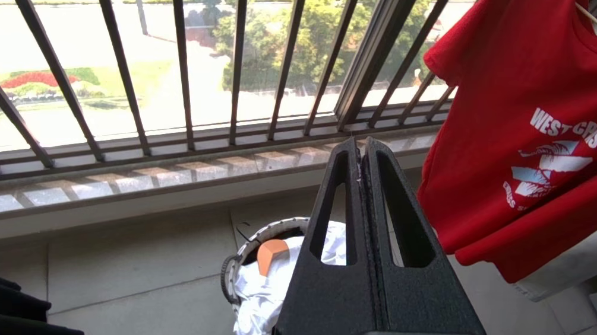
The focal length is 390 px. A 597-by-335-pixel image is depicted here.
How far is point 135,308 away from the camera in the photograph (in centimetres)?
124.9

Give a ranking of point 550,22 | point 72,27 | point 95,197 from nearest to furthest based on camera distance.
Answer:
point 550,22 < point 72,27 < point 95,197

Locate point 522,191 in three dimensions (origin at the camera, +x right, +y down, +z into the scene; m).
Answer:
(0.368, 0.039, 0.606)

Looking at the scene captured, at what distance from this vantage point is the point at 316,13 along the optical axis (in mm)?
906

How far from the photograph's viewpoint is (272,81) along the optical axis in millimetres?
1075

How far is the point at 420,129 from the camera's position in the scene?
1.49 meters

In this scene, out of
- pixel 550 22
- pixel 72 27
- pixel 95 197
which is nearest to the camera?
pixel 550 22

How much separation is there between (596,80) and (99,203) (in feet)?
3.88

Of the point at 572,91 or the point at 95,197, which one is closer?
the point at 572,91

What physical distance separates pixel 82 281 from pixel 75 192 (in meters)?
0.33

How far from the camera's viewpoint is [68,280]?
1248 millimetres

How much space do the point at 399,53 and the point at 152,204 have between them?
88.9 cm

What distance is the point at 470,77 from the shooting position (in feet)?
2.04

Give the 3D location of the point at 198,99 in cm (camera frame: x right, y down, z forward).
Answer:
(-26.8, -18.5, 106.1)

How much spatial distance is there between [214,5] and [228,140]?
1.580 feet

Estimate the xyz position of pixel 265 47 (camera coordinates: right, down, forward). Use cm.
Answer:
(-7.9, -29.9, 95.9)

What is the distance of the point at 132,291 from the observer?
49.95 inches

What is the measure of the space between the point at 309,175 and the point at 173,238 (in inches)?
20.50

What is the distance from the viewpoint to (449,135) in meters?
0.70

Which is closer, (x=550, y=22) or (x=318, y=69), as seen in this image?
(x=550, y=22)

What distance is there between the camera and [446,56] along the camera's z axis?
60.4 cm

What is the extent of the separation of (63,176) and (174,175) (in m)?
0.30

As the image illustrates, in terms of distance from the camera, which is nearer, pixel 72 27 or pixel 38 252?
pixel 72 27
